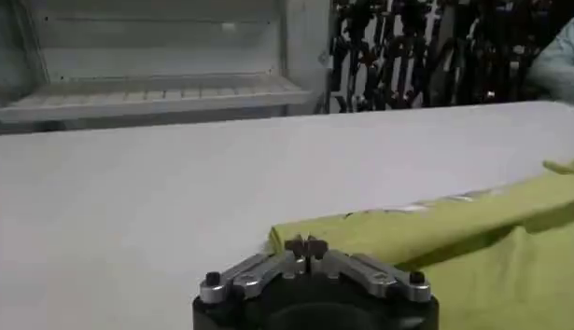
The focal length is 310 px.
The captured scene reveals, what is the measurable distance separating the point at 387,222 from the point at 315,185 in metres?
0.102

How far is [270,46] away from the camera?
1313 mm

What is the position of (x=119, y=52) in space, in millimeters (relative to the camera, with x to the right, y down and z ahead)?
(-631, -424, 1160)

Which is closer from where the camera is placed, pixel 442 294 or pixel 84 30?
pixel 442 294

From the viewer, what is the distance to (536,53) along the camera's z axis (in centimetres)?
137.3

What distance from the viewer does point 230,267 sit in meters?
0.235

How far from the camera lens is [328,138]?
0.495 m

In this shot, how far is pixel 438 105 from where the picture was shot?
1503 mm

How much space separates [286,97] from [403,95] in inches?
25.83

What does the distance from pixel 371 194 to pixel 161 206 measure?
0.222m

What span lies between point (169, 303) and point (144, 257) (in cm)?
5.5

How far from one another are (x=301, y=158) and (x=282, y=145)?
0.052 meters

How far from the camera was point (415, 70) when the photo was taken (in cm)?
143.9

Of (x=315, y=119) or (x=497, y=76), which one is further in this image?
(x=497, y=76)

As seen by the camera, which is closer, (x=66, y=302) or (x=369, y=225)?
(x=66, y=302)

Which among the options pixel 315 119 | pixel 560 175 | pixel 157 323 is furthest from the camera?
pixel 315 119

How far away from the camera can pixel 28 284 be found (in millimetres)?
215

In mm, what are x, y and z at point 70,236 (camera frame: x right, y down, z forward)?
(-188, 62, 264)

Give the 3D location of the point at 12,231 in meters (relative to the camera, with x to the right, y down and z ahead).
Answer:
(-0.241, 0.059, 0.268)

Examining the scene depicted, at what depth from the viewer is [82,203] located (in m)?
0.311

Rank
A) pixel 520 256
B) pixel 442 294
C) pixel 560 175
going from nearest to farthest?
pixel 442 294 → pixel 520 256 → pixel 560 175

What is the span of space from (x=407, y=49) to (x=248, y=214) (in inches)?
50.15

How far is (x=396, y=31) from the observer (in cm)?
130.5
